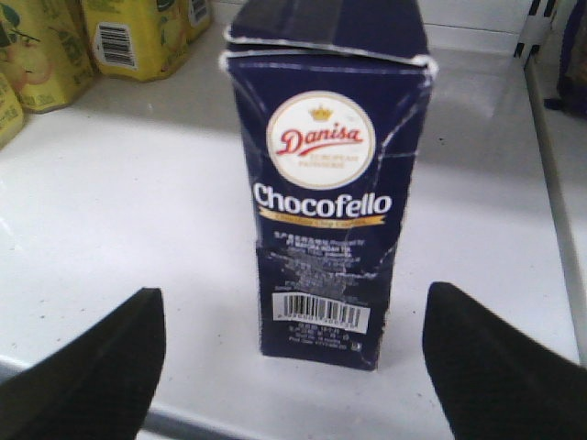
Prompt: how far is the carton at (333, 75) off the gripper centerline, left or right?
Response: Estimate: 0.8 cm right.

Prompt: How far forward along the gripper's pointing direction does the yellow label at (138, 36) sit relative to the gripper's fingertips?
Response: About 23.0 cm.

Prompt: Using the camera on my hand, how far up or down is the yellow label at (138, 36) from where I point?
Response: Should be 6.8 cm up.

Prompt: Is it a move to the right to line the TCP up with the yellow label at (138, 36)?
Response: No

Prompt: Based on the wrist camera, what up or down move of the end effector aligns it with the carton at (333, 75)?
Response: Go 6.3 cm up.

